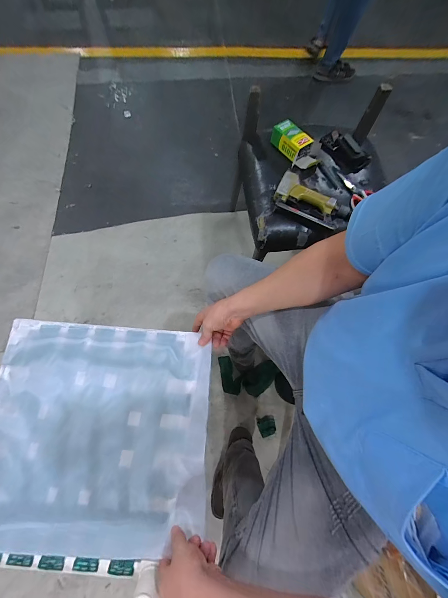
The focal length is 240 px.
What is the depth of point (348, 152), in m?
0.761
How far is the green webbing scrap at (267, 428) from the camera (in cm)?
91.6
